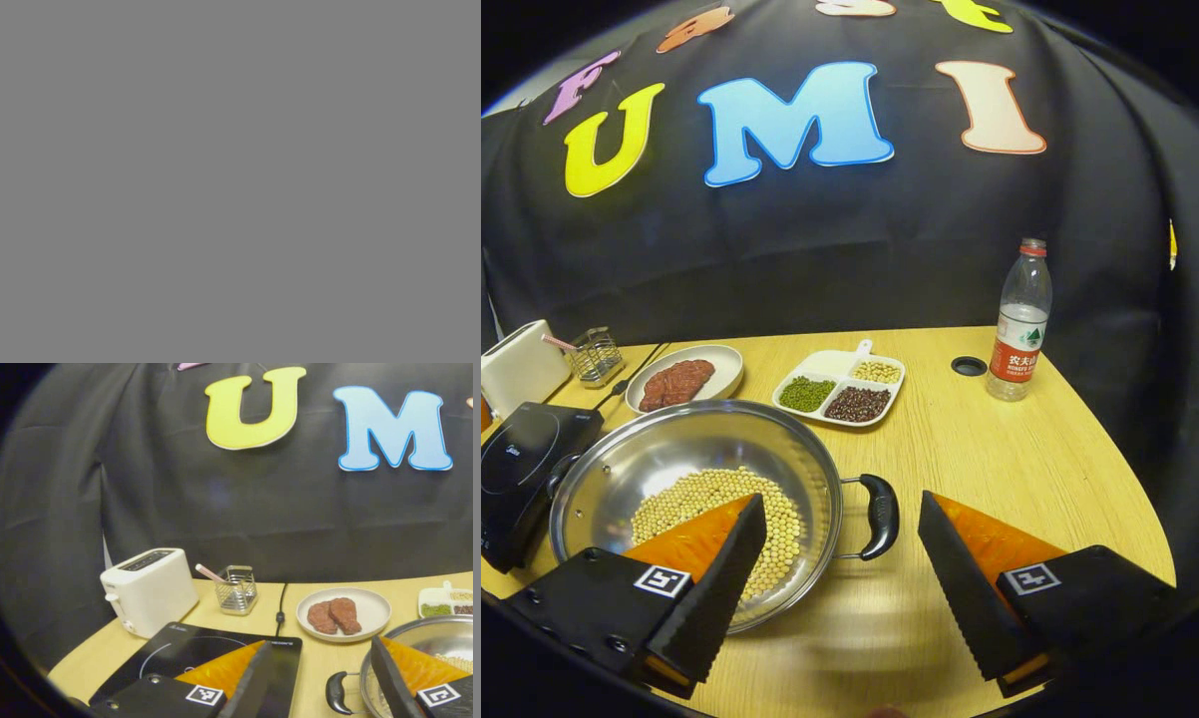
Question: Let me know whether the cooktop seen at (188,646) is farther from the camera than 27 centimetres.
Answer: Yep.

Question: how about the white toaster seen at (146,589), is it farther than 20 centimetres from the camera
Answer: Yep.

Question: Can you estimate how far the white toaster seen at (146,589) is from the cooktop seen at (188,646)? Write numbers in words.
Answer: Seventeen centimetres.

